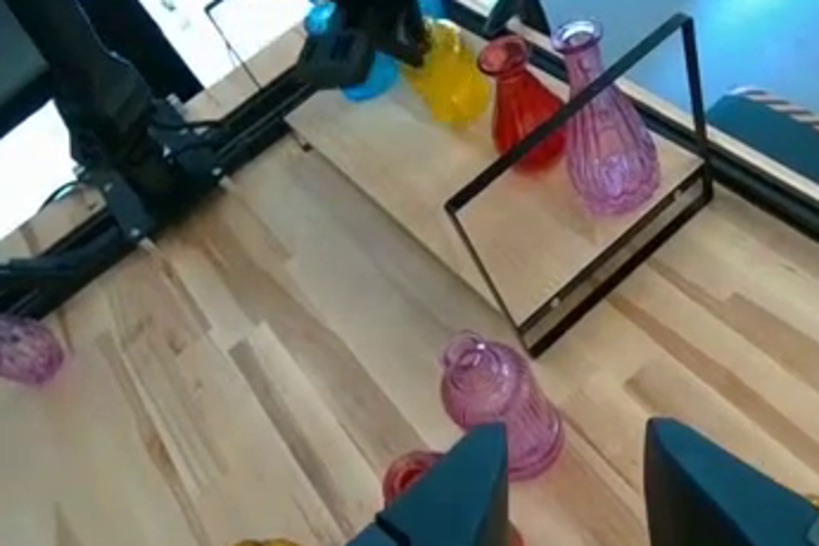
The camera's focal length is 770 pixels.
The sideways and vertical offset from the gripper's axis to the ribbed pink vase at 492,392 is 2.0 cm to the left and 15.4 cm down.
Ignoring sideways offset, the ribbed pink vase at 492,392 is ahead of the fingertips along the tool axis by 33.5 cm.
